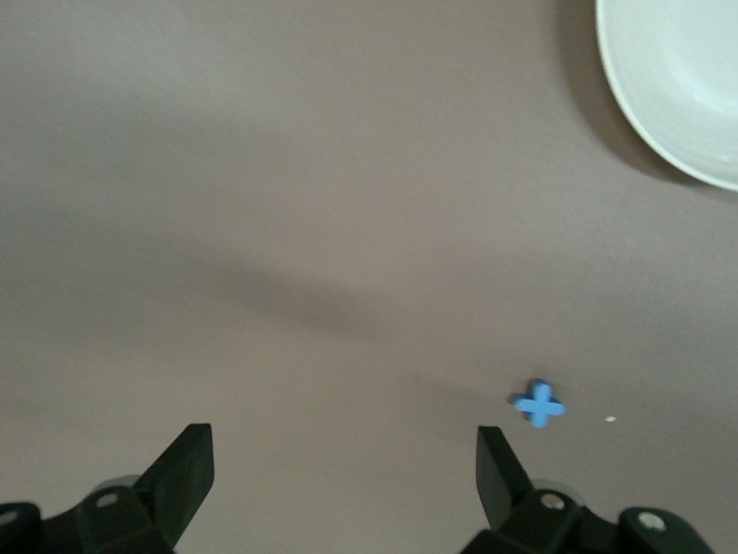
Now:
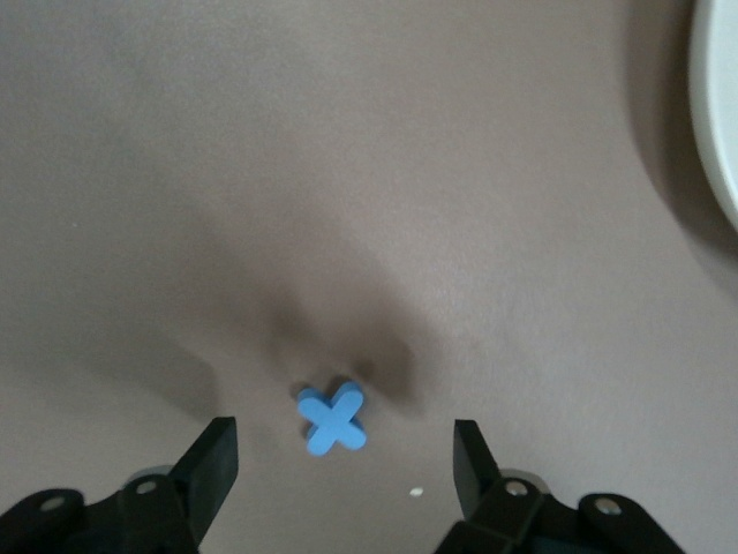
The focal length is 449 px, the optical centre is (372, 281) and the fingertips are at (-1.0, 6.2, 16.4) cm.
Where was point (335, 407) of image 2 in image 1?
[536, 398]
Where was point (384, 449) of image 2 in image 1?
[578, 405]
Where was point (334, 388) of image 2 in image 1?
[530, 388]
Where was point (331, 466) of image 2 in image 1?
[552, 429]
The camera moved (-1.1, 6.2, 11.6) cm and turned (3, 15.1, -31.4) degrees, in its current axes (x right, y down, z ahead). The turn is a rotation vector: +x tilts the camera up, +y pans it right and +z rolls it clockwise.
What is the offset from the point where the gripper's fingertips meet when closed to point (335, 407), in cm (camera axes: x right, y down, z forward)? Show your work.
Same point in image 1: (536, 398)
Lens distortion: small
Corrected for the turn = (536, 398) rotated by (-3, -15.1, 31.4) degrees = (331, 454)
Parallax in y = 454 − 407 = 47 px
Pixels from centre = 454 − 281 = 173 px
Depth = (focal length × move down − pixels from centre × move ahead) ÷ parallax = (449 × 6.2 − 173 × 11.6) ÷ 47 = (2783.8 − 2006.8) ÷ 47 = 777 ÷ 47 = 16.5 cm
Right of the camera = (x − centre x) × depth ÷ focal length = (335 − 372) × 16.5 ÷ 449 = -1.4 cm
Down from the camera = (y − centre y) × depth ÷ focal length = (407 − 281) × 16.5 ÷ 449 = 4.6 cm
Offset = (right, down, depth) − fingertips = (-1.4, 4.6, 16.5) − (-1.0, 6.2, 16.4) = (-0.4, -1.6, 0.1) cm
If I closed now, would that point be between the fingertips? maybe
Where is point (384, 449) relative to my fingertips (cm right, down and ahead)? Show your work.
Same point in image 1: (578, 405)
Lens distortion: small
Corrected for the turn = (578, 405) rotated by (-3, -15.1, 31.4) degrees = (361, 477)
Parallax in y = 477 − 449 = 28 px
Pixels from centre = 477 − 281 = 196 px
Depth = (focal length × move down − pixels from centre × move ahead) ÷ parallax = (449 × 6.2 − 196 × 11.6) ÷ 28 = (2783.8 − 2273.6) ÷ 28 = 510.2 ÷ 28 = 18.2 cm
Right of the camera = (x − centre x) × depth ÷ focal length = (384 − 372) × 18.2 ÷ 449 = 0.5 cm
Down from the camera = (y − centre y) × depth ÷ focal length = (449 − 281) × 18.2 ÷ 449 = 6.8 cm
Offset = (right, down, depth) − fingertips = (0.5, 6.8, 18.2) − (-1.0, 6.2, 16.4) = (1.5, 0.6, 1.8) cm
If I closed now, would that point be between the fingertips? no
